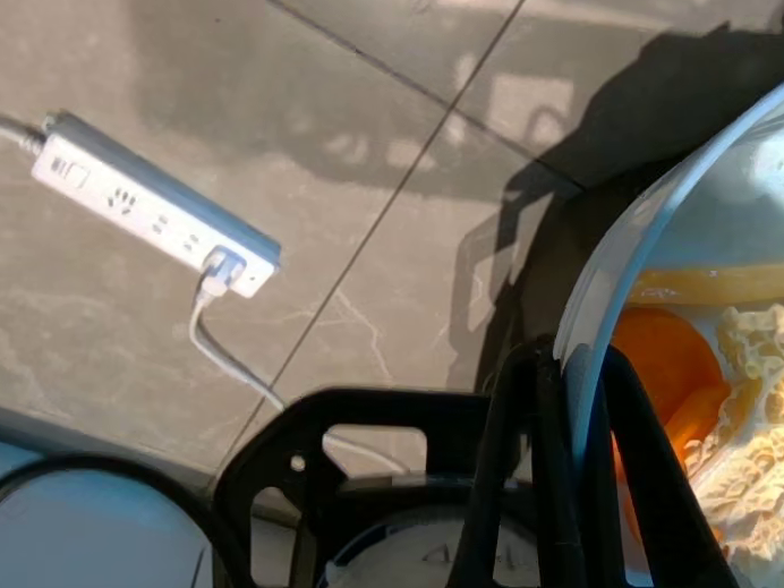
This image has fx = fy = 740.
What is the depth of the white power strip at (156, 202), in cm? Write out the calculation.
True span ≈ 6.1 cm
Edges: (137, 236), (171, 177)
Span in pixels = √((171 − 137)² + (236 − 177)²) = 68 px
Depth = focal length × true span / span in pixels = 740 × 6.1 / 68 = 66.4 cm
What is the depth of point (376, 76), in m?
0.586
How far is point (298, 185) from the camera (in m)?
0.658
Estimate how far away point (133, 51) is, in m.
0.567
